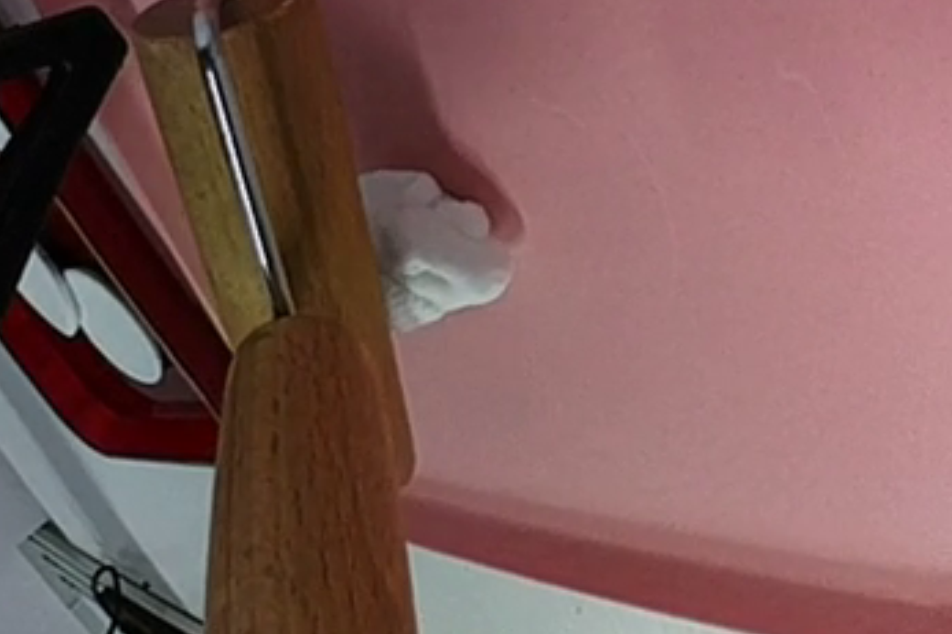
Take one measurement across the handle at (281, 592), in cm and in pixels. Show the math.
True size ~ 2.3 cm
Edges: (209, 592), (410, 592)
Size in pixels = 410 - 209 = 201 px
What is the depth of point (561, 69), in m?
0.159
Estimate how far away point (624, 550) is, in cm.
23.0
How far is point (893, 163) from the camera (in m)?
0.126
